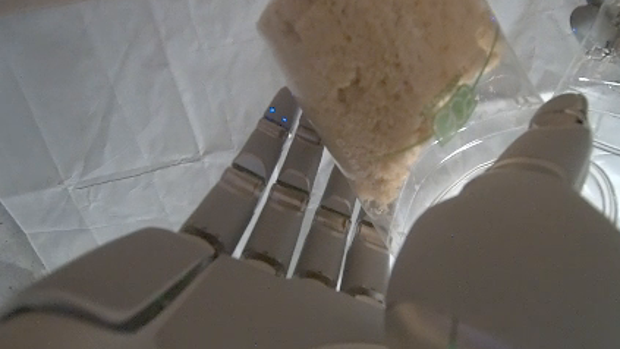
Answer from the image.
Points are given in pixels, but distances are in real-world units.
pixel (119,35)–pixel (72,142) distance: 8.0 in
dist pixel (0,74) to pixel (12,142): 4.3 in
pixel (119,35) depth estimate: 23.0 in
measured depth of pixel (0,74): 23.6 in
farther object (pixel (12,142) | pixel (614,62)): pixel (12,142)
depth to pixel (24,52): 23.2 in
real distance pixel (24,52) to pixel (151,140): 8.7 in
